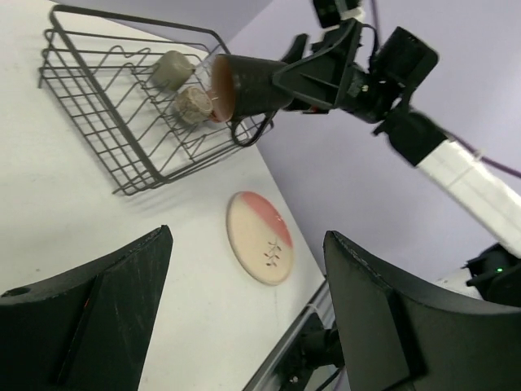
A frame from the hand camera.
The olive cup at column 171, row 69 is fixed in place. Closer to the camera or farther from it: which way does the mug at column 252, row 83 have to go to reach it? Farther
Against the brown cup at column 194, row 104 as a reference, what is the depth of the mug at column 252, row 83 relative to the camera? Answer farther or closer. Closer
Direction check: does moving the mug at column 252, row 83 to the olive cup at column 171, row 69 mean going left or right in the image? Left
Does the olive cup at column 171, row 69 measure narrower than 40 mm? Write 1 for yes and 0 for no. 0
